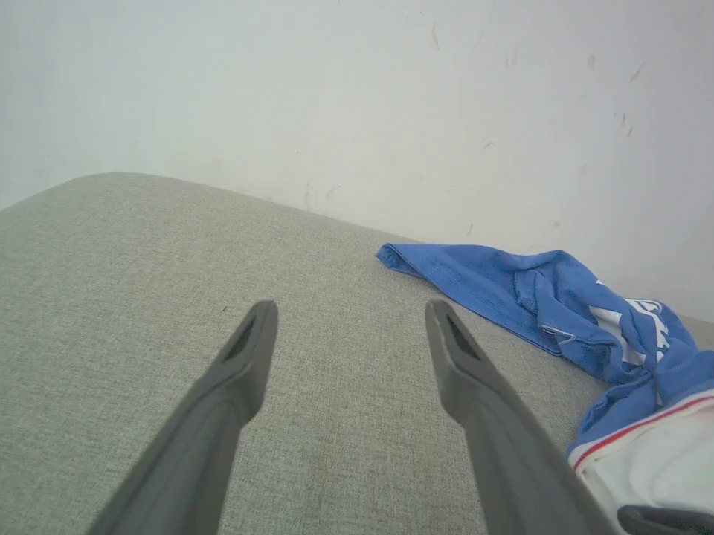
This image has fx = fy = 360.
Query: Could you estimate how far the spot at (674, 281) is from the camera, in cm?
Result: 59.7
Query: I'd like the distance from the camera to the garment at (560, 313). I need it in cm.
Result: 29.9
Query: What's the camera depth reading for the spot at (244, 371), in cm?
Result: 7.8
